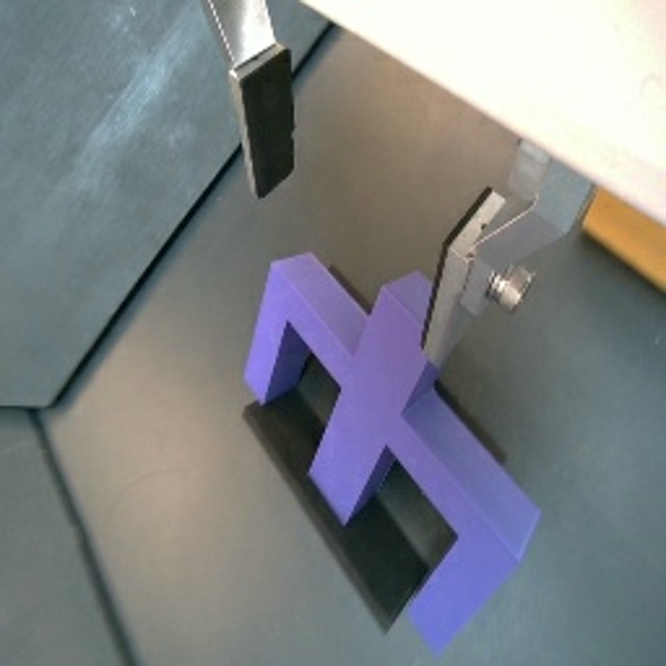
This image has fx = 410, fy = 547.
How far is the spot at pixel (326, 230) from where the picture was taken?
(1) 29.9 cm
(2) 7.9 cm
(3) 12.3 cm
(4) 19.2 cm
(1) 29.9 cm
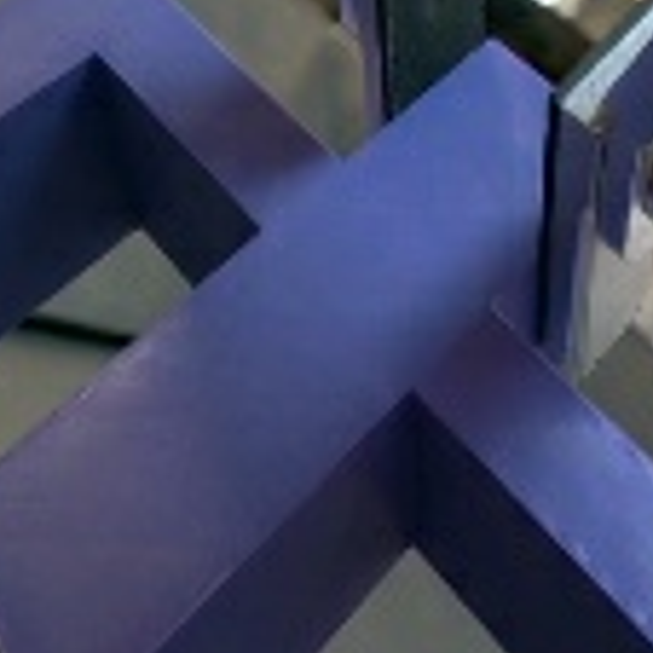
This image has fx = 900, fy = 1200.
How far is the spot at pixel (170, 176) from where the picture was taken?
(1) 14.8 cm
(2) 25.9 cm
(1) 14.8 cm
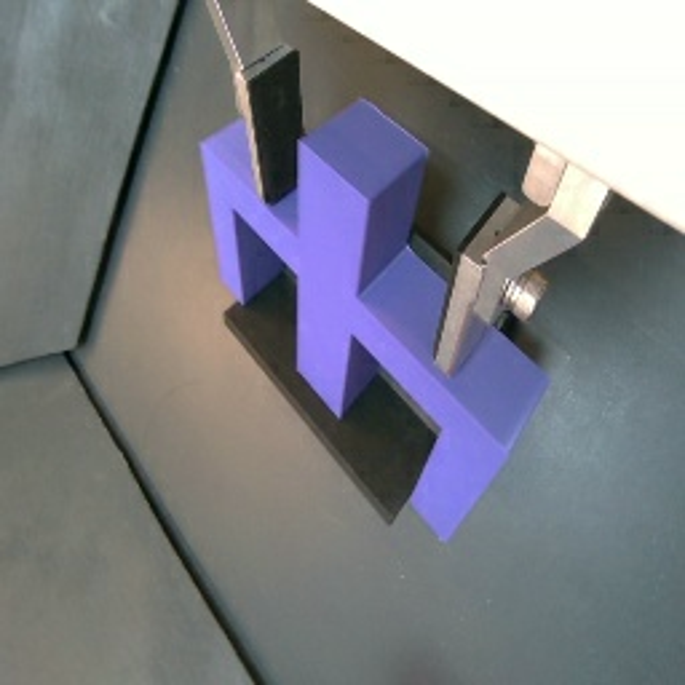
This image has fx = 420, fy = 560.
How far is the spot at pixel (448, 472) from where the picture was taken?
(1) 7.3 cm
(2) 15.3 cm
(2) 15.3 cm
